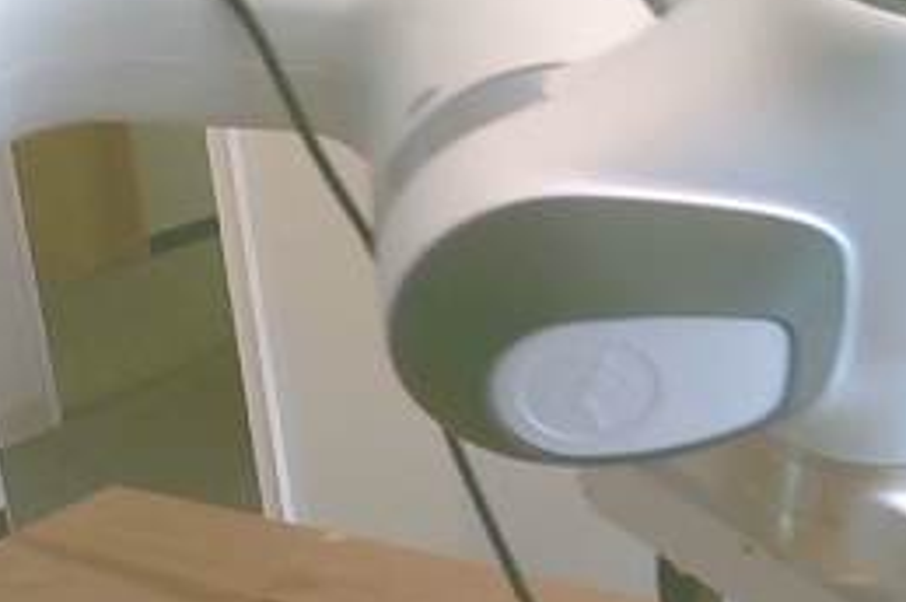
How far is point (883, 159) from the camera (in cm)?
31.4
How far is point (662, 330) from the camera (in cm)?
32.5
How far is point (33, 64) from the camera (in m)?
0.39
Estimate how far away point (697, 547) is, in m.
0.50
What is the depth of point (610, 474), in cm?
51.5
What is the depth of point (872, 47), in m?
0.30
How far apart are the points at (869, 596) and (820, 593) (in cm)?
1.9
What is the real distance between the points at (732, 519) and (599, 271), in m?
0.19
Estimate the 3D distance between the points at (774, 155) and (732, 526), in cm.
19.2
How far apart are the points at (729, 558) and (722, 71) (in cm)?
22.0
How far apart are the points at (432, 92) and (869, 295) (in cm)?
12.5
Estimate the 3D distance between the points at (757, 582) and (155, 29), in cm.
27.5
